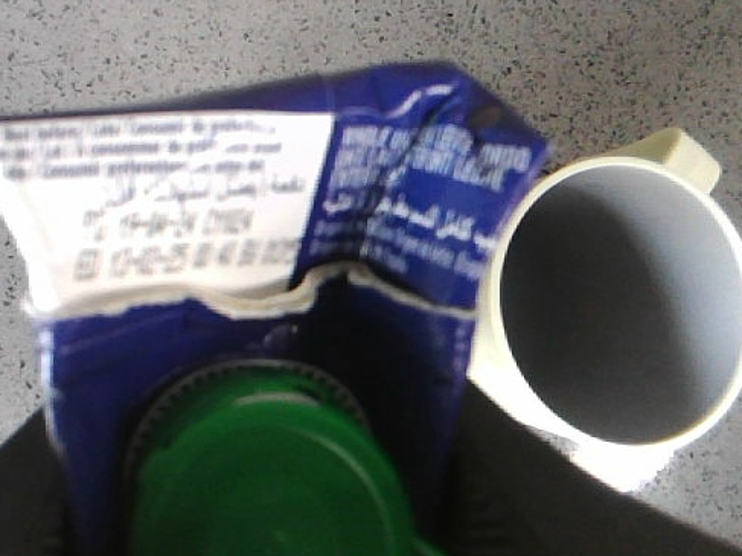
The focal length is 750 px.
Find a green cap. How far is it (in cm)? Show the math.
Position in the image: (268, 491)
Opposite edges: (134, 477), (396, 477)
Size in pixels = 396 − 134 = 262 px
True size ≈ 2.7 cm
Depth = focal length × true size ÷ size in pixels = 750 × 2.7 ÷ 262 = 7.7 cm
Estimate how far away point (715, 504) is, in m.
0.307
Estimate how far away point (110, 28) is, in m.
0.305
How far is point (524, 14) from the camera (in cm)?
33.5
